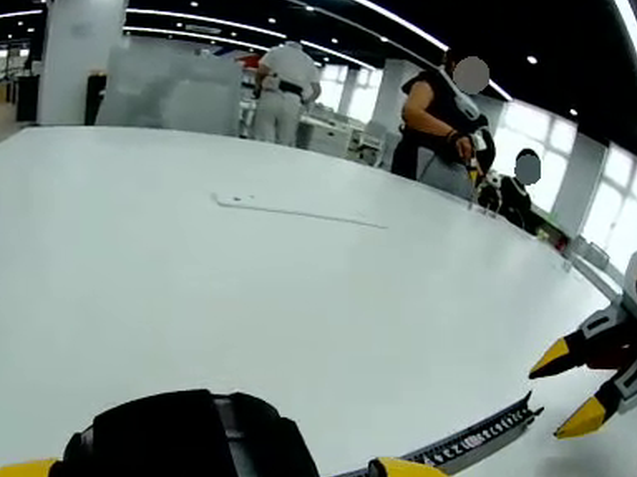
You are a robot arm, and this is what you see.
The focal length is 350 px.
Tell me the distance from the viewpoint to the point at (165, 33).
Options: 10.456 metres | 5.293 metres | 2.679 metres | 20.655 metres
5.293 metres
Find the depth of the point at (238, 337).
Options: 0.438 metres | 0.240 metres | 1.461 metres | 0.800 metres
0.240 metres
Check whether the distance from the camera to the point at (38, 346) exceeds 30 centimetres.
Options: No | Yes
No
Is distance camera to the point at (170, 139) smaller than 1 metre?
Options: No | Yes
Yes
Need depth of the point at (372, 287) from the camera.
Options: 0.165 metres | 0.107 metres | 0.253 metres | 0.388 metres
0.388 metres
